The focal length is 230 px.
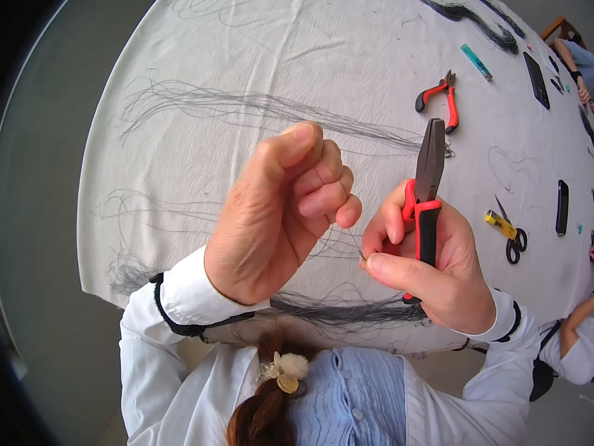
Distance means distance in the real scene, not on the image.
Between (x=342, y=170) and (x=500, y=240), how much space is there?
34.3 cm

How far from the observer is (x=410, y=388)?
0.542 ft

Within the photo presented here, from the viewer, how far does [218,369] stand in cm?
19.7

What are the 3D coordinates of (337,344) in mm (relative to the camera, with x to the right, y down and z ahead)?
(50, 165, 273)

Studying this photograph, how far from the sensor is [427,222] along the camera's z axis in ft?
0.340

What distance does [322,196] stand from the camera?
11.9cm

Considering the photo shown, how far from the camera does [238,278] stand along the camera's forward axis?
120 millimetres

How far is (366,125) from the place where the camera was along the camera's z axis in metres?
0.254

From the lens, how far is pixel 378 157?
0.258 m

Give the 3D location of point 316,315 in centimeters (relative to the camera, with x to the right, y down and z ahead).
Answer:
(2.2, 11.5, 27.0)

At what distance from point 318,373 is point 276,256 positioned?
0.152 m

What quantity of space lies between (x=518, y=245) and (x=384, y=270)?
0.373 meters

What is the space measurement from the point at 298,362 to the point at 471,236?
17.6 cm

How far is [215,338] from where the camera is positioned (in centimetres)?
28.0

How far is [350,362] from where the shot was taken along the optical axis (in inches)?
8.13

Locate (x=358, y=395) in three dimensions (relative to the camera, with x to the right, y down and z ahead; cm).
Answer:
(4.7, 15.0, 15.1)

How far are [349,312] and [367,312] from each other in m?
0.024

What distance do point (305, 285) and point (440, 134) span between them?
229mm
